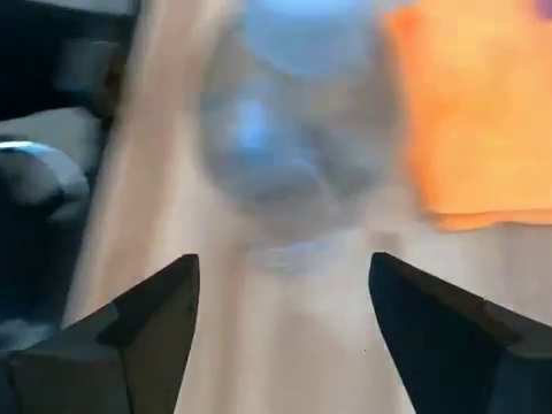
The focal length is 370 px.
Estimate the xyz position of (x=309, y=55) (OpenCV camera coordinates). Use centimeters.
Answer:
(3.0, -13.5, 33.4)

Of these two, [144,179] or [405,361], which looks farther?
[144,179]

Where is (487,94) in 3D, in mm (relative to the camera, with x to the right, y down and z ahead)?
(166, -89, 303)

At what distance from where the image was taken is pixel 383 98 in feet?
1.055

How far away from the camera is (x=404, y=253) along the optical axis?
11.12 inches

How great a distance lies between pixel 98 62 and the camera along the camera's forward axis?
0.275m

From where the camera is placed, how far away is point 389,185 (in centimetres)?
29.8

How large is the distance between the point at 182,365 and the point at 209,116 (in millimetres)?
256

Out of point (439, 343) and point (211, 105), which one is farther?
point (211, 105)

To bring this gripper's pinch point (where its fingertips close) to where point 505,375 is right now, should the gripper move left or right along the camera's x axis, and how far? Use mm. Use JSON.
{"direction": "right", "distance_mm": 32}

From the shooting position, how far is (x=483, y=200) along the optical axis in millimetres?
275

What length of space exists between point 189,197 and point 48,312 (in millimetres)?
134

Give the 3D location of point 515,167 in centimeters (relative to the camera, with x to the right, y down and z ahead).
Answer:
(17.6, -2.9, 28.3)

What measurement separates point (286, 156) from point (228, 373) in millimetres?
168

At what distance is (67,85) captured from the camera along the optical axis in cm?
25.7

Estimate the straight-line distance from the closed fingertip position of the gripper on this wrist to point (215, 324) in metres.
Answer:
0.174

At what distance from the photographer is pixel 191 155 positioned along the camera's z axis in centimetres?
30.2

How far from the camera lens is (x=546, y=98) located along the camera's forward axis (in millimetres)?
305

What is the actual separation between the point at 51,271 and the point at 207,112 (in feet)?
0.582

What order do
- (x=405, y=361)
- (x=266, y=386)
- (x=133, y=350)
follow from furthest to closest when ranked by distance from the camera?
(x=266, y=386)
(x=405, y=361)
(x=133, y=350)

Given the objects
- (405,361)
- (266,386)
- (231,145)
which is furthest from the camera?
(231,145)

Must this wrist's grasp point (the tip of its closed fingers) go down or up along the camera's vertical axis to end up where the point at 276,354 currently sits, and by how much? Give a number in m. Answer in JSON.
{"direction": "down", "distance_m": 0.084}

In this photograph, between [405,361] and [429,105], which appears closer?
[405,361]

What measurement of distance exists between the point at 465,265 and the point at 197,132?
0.759 ft

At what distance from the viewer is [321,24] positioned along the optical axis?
1.130 feet

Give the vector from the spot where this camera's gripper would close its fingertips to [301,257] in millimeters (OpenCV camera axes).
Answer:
(15, 18, 170)

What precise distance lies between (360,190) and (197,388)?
188 mm
